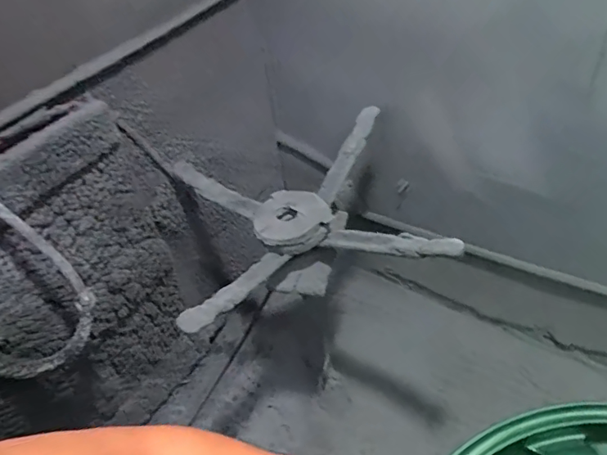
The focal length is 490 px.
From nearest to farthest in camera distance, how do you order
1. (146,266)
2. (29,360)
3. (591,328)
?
(29,360)
(146,266)
(591,328)

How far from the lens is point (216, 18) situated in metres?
1.311

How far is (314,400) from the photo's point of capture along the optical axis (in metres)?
1.549

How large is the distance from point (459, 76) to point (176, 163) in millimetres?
831

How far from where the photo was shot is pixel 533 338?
167.5cm

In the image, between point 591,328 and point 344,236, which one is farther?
point 591,328

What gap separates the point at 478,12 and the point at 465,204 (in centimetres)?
59.0

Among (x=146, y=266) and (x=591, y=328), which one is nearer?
(x=146, y=266)

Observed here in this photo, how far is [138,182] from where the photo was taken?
1177mm

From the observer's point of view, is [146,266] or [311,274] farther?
[146,266]

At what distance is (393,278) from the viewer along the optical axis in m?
1.787

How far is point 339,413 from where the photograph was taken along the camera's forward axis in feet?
4.929

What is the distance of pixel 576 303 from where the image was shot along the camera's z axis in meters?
1.614

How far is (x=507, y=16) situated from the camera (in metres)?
1.288

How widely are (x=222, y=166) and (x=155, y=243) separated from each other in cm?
36.0

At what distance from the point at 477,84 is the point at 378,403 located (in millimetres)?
991

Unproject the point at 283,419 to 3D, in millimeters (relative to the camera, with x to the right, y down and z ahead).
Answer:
(-62, 598, 1519)

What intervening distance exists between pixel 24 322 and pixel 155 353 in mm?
510

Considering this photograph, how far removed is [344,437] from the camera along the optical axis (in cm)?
144.1

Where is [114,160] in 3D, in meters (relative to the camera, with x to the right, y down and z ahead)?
(-0.416, -0.147, 1.075)

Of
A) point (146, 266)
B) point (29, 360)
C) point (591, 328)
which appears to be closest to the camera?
point (29, 360)

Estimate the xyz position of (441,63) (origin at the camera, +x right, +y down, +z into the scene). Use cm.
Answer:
(38.8, -46.2, 137.2)

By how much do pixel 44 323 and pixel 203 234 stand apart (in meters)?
0.578
